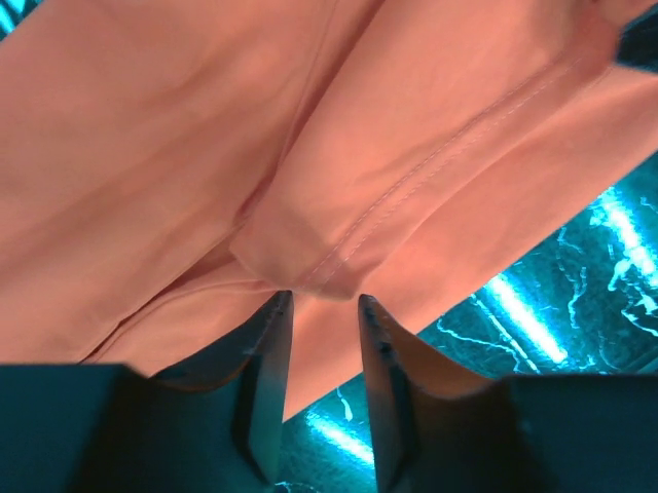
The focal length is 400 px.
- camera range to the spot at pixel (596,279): 9 in
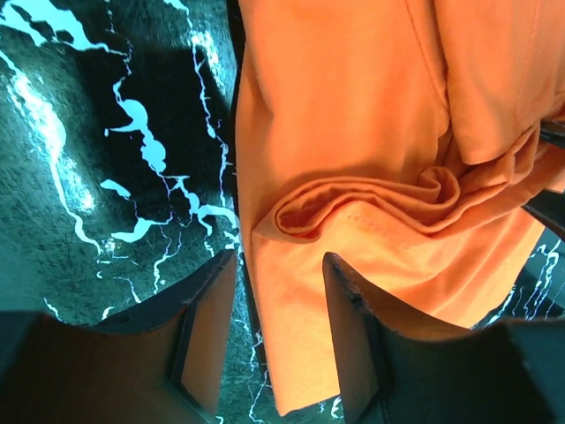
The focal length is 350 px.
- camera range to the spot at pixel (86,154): 5 in
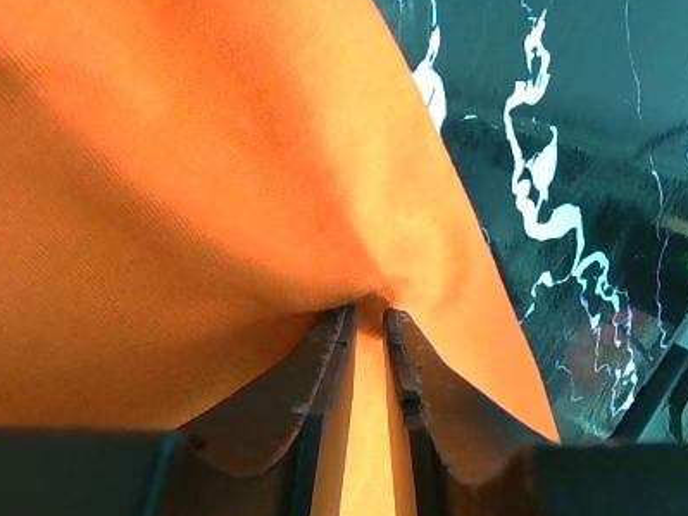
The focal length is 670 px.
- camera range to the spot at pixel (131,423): 5 in
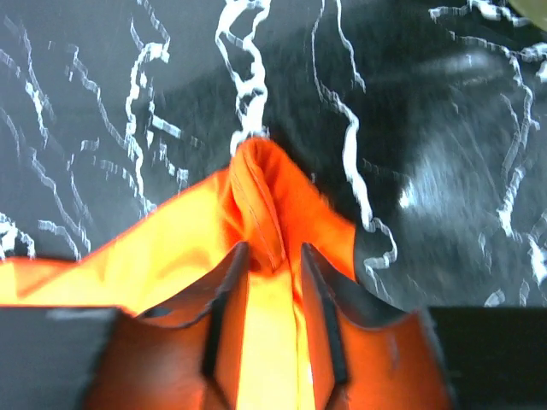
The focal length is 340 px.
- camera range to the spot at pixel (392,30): 5 in
